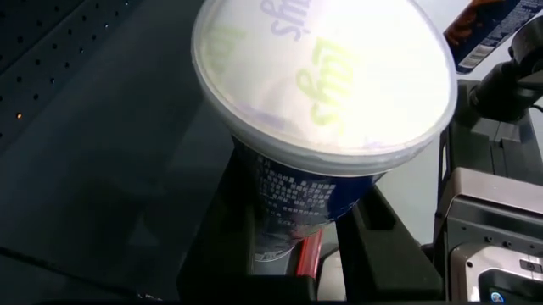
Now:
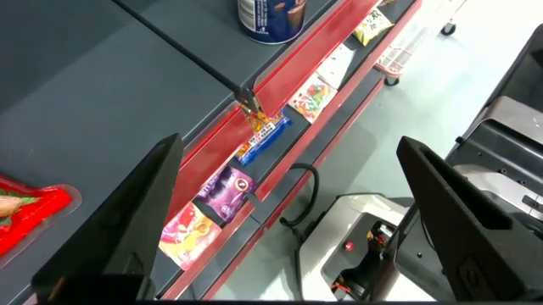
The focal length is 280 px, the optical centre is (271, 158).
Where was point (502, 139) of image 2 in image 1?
[475, 208]
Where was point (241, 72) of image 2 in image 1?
out of view
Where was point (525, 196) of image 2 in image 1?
[521, 261]
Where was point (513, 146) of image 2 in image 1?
[486, 211]
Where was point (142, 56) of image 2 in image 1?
out of view
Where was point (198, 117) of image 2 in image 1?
out of view
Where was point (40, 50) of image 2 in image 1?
out of view
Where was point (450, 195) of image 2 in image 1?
on the gripper
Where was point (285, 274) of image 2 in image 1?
out of view
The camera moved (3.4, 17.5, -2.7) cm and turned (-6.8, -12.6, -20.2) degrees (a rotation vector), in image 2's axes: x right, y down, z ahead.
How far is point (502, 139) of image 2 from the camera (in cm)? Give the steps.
Same point in image 1: (475, 208)
Lens distortion: small
Without the rotation = (475, 208) rotated by (6.8, 12.6, 20.2) degrees = (546, 272)
Shift in y = 272 - 139 = 133 px
Pixels from centre = 272 - 158 = 114 px
Depth = (focal length × move down - pixels from centre × move ahead) / shift = (280 × 17.5 - 114 × (-2.7)) / 133 = (4900 - (-307.8)) / 133 = 5207.8 / 133 = 39.2 cm
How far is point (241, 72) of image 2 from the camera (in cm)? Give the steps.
Same point in image 1: out of view, so can't triangulate
Depth by eye ≈ 25.3 cm
